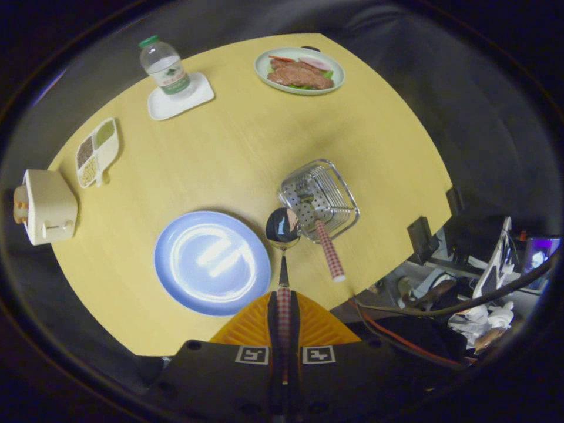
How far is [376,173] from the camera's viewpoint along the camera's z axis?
1.135 ft

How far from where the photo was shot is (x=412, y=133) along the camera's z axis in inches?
14.09

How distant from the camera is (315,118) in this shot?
334mm

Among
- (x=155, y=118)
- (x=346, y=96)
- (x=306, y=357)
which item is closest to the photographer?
(x=306, y=357)

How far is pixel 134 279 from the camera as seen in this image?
0.291 metres

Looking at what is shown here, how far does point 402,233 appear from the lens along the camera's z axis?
34.7 centimetres

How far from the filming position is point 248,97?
0.319m

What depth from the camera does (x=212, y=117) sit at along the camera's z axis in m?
0.311

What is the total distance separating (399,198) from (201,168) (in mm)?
393

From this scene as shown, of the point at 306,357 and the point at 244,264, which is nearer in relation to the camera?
the point at 306,357

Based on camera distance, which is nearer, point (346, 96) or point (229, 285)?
point (229, 285)

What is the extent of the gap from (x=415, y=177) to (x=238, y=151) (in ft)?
1.249

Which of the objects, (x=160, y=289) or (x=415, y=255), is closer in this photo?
(x=160, y=289)

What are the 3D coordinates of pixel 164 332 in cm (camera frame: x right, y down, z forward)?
(-27.6, 31.5, 29.1)

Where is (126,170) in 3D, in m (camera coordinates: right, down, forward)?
(-0.317, -0.100, 0.287)

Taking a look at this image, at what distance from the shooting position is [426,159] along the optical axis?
0.357 m

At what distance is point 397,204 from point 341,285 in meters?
0.223

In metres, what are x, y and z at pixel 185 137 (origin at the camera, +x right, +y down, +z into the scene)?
(-0.182, -0.161, 0.305)

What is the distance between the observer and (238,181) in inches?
12.57

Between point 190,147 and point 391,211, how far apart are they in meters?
0.418

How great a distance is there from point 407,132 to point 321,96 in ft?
0.752

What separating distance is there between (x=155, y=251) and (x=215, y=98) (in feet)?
1.147

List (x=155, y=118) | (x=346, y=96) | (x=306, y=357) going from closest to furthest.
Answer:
1. (x=306, y=357)
2. (x=155, y=118)
3. (x=346, y=96)
